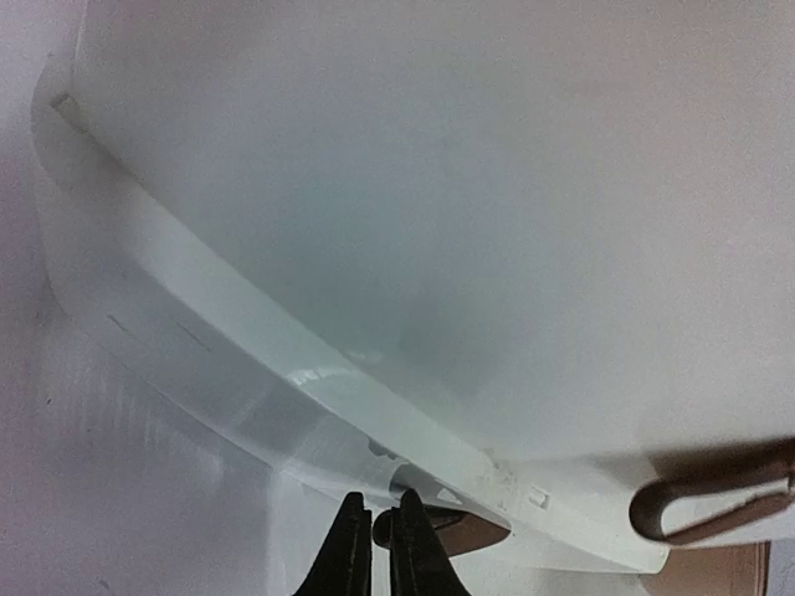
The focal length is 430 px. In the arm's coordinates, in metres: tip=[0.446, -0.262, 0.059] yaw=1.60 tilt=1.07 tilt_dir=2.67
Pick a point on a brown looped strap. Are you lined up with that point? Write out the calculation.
Brown looped strap: at (691, 487)
Going straight down, the gripper lands at: (287, 497)
Error right in the picture: about 0.019 m
Error up in the picture: about 0.000 m
Picture right, in the arm's axes = (cos(yaw), sin(yaw)) = (cos(1.60), sin(1.60)) = (-0.029, 1.000)
Picture up, in the arm's axes = (-sin(yaw), cos(yaw)) = (-1.000, -0.029)
Move = error right * picture right + error up * picture up = 0.019 * (-0.029, 1.000) + 0.000 * (-1.000, -0.029) = (-0.001, 0.019) m
New position = tip + move = (0.446, -0.262) + (-0.001, 0.019) = (0.445, -0.243) m
Length of the move = sqrt((-0.001)^2 + 0.019^2) = 0.019 m
Lined up (within 0.02 m)? 0.019 < 0.02, so yes
